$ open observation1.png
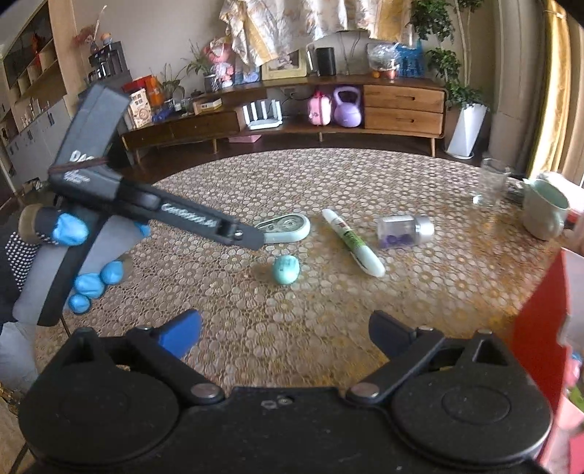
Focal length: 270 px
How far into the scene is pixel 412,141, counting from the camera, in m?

1.59m

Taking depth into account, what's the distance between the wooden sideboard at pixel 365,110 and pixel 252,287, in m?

1.50m

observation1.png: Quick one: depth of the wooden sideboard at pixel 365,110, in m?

1.43m

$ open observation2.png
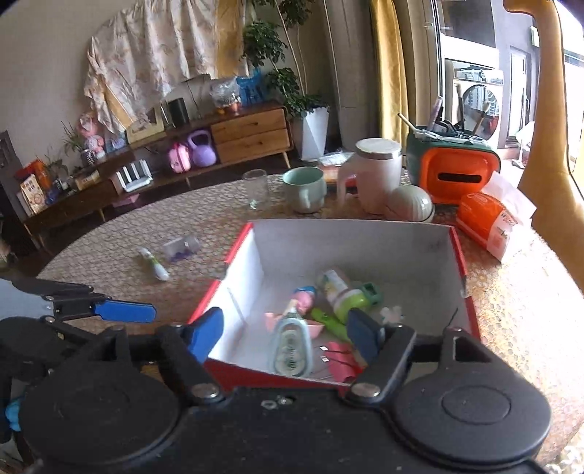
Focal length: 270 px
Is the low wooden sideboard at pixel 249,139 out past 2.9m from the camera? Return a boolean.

false

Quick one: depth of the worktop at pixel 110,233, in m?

0.66m

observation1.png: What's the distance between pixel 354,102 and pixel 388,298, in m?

1.54m

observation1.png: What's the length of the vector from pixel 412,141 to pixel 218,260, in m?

1.71m

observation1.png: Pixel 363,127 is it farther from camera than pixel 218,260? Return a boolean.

true

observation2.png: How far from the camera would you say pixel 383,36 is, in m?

1.15m

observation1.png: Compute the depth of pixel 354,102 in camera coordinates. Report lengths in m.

1.46m

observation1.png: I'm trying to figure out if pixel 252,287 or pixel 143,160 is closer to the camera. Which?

pixel 252,287

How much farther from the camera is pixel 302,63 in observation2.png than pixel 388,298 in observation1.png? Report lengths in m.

1.28m

